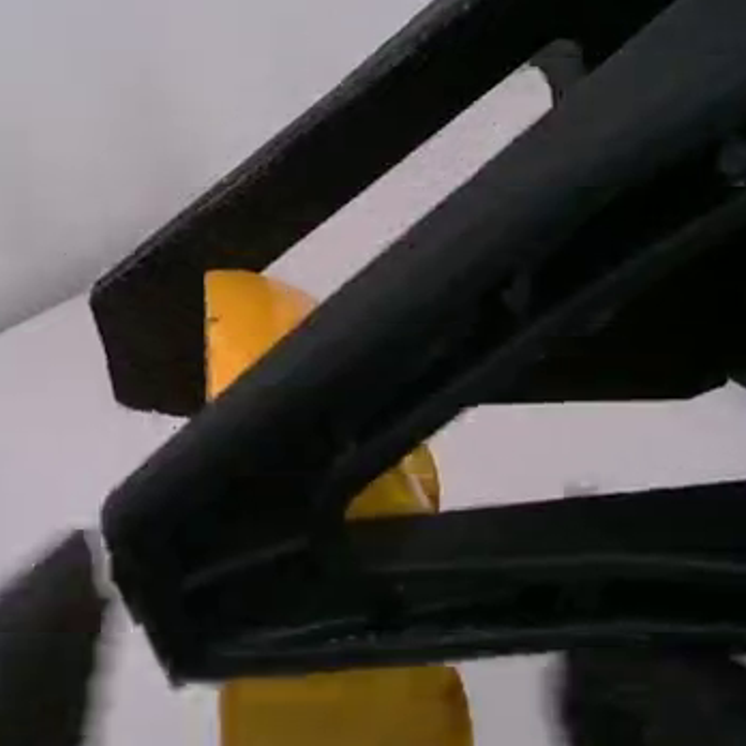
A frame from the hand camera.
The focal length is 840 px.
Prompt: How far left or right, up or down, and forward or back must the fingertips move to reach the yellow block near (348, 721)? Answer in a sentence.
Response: Along the gripper's own axes, the yellow block near (348, 721) is offset from the fingertips by 2 mm to the right, 0 mm down and 19 mm back.

